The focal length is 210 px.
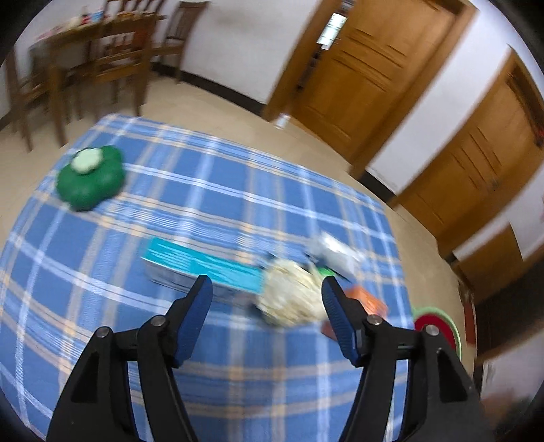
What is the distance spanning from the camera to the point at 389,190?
1544 mm

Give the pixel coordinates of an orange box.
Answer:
(367,303)

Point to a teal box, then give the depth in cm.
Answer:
(200, 264), 13.6 cm

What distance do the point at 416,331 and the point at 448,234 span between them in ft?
7.88

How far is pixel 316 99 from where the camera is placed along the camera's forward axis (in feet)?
5.46

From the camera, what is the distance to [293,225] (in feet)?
0.85

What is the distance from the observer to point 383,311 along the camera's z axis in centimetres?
17.7

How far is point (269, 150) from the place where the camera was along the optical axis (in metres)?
1.39

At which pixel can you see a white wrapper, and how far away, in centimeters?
[335, 252], 22.2 centimeters

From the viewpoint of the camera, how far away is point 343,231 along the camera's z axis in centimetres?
29.1

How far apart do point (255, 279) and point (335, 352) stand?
0.13m

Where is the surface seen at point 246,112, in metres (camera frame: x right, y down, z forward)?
(-0.199, -0.970, 1.619)

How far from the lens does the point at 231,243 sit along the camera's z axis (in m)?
0.21

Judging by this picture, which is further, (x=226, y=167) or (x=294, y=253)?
(x=226, y=167)

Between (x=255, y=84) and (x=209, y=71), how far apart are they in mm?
498

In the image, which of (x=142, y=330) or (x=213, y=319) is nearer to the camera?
(x=142, y=330)

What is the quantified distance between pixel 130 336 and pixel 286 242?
19.5cm

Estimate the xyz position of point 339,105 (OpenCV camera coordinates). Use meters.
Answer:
(0.616, -1.059, 1.567)

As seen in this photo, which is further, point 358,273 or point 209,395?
point 358,273

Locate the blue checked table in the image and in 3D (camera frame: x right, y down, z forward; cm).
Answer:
(217, 190), at (-6.3, -4.1, 24.6)

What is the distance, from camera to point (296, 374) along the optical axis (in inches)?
6.12

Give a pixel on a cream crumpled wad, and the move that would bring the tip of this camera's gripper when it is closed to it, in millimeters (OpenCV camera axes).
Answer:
[292,296], offset (18, 19, 21)
